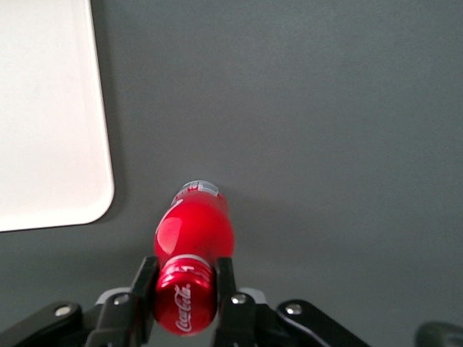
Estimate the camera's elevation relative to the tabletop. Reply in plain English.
The camera is at 307 millimeters.

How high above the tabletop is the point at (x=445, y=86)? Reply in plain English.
Its height is 0 millimeters.

